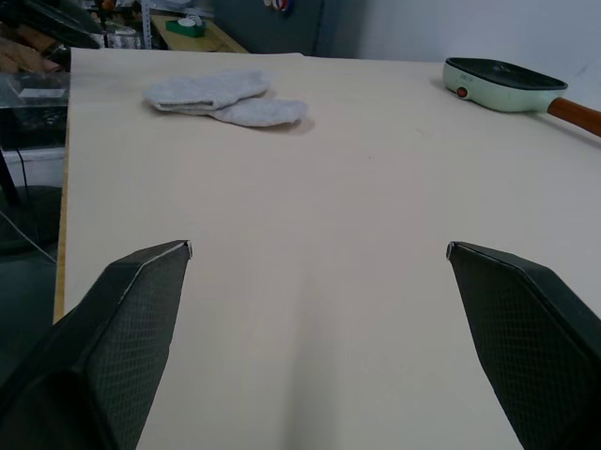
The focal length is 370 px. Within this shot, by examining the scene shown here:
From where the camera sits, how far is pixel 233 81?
1.511 feet

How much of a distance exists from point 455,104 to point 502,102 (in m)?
0.068

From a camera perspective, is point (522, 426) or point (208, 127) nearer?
point (522, 426)

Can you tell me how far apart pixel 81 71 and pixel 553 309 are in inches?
20.61

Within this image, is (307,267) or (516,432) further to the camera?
(307,267)

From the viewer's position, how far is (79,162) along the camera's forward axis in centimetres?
28.1

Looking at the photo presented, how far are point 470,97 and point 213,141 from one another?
0.425 metres

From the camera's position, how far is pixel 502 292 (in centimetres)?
7.6

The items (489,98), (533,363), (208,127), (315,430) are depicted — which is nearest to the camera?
(533,363)

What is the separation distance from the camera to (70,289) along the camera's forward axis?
18.3 centimetres

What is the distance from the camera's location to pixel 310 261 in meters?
0.217

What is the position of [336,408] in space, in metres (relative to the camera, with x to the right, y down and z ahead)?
(0.015, 0.076, 0.150)

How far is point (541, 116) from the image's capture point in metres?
0.539

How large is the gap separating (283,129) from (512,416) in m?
0.338

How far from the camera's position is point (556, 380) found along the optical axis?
61 mm

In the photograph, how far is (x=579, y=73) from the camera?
0.631m

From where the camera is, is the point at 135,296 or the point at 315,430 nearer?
the point at 135,296

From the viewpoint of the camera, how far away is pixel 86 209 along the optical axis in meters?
0.235

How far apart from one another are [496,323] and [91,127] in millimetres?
361

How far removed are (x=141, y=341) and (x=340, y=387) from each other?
11.1cm

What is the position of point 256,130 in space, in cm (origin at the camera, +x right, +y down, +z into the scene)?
(-4.4, -9.1, 36.9)

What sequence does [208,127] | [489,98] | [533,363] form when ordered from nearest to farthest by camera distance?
[533,363] < [208,127] < [489,98]

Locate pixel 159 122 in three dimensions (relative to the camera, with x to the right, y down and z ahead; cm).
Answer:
(-13.8, -9.7, 35.8)
